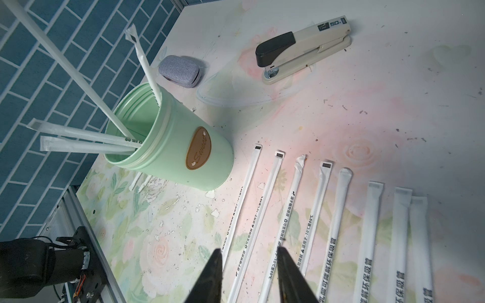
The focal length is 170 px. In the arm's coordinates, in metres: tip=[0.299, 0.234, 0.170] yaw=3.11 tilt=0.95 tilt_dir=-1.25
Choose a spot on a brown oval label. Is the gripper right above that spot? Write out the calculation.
Brown oval label: pixel (199, 147)
Spot straight below the gripper: (298, 244)
Offset right in the image ≈ -0.102 m
Offset up in the image ≈ 0.112 m
Image right, in the arm's axes = (cos(yaw), sin(yaw)) = (cos(3.11), sin(3.11)) = (-1.000, 0.032)
Image up, in the arm's axes = (-sin(yaw), cos(yaw)) = (-0.032, -1.000)
Move = offset right × image right + offset up × image up = -0.102 × (-1.000, 0.032) + 0.112 × (-0.032, -1.000) = (0.098, -0.115) m
Goal = tip + move = (0.299, 0.234) + (0.098, -0.115) = (0.397, 0.119) m
Distance to move = √(0.098² + (-0.115)²) = 0.151 m
Lined up (within 0.02 m)? 0.151 ≥ 0.02, so no
